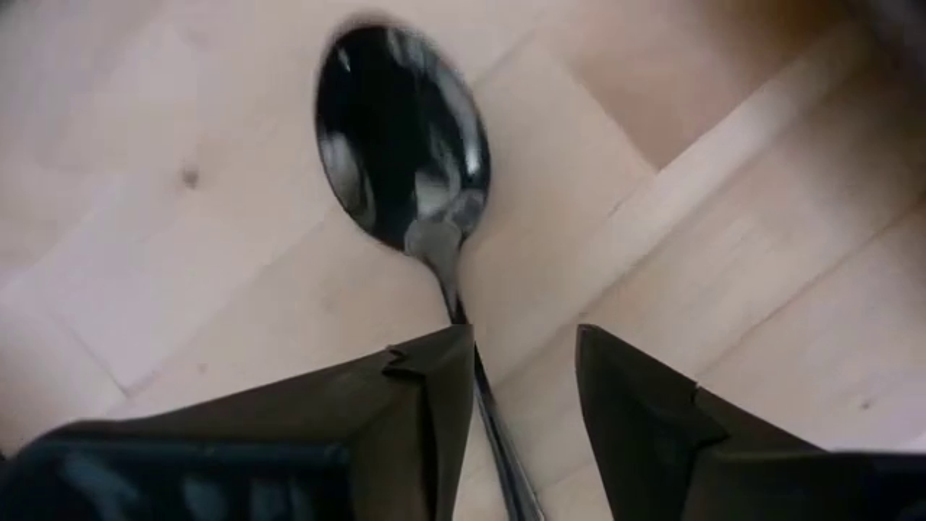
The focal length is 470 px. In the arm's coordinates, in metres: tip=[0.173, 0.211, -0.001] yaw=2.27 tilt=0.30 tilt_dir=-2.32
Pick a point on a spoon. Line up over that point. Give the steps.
Spoon: at (401, 133)
Spot straight below the gripper: (510, 346)
Error right in the image ≈ -0.023 m
Error up in the image ≈ 0.048 m
Image right, in the arm's axes = (cos(yaw), sin(yaw)) = (cos(2.27), sin(2.27)) = (-0.644, 0.765)
Image up, in the arm's axes = (-sin(yaw), cos(yaw)) = (-0.765, -0.644)
Move = error right × image right + error up × image up = -0.023 × (-0.644, 0.765) + 0.048 × (-0.765, -0.644) = (-0.022, -0.049) m
New position = tip + move = (0.173, 0.211) + (-0.022, -0.049) = (0.151, 0.162) m
Distance to move = √((-0.022)² + (-0.049)²) = 0.054 m
Lined up before moving (within 0.02 m)? 0.054 ≥ 0.02, so no
